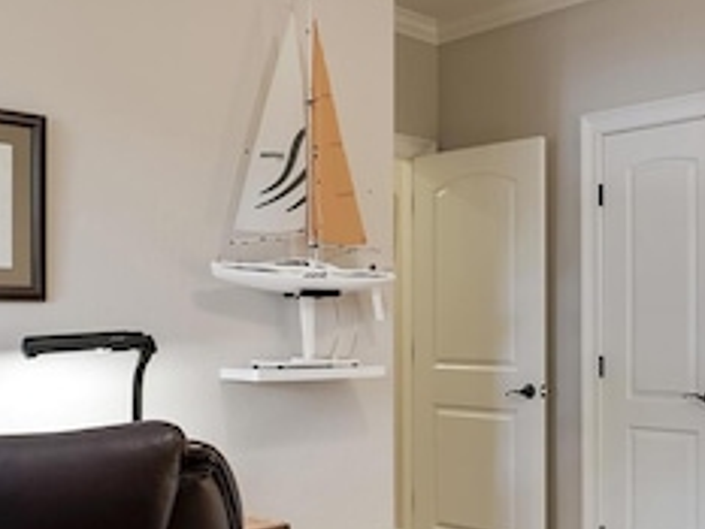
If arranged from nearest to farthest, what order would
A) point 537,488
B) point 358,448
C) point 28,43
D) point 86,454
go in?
1. point 86,454
2. point 28,43
3. point 358,448
4. point 537,488

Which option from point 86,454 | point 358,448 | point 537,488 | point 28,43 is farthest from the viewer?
point 537,488

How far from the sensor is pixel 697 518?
11.3ft

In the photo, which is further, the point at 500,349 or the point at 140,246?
the point at 500,349

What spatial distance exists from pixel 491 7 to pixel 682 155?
4.14 feet

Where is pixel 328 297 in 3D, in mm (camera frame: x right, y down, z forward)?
(-57, 110, 3027)

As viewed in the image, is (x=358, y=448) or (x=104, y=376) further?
(x=358, y=448)

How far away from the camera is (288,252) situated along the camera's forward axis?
300 centimetres

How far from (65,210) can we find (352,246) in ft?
2.74

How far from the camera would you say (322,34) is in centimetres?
311

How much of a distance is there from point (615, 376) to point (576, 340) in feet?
0.83

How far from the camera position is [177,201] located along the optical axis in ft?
9.13

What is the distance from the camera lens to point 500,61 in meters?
4.34

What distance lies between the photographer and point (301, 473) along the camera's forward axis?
9.72 feet

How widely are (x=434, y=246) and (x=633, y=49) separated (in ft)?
4.48

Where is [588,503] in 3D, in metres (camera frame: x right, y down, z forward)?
(1.03, 1.05, 3.85)

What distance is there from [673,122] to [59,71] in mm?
2256

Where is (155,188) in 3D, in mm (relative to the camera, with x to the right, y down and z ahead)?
(-513, -203, 2749)

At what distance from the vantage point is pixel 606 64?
3878mm

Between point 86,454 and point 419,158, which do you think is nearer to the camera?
point 86,454

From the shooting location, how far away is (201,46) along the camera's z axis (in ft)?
9.37

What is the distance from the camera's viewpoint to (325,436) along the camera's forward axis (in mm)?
3033

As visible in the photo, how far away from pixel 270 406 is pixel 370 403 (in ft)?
1.32
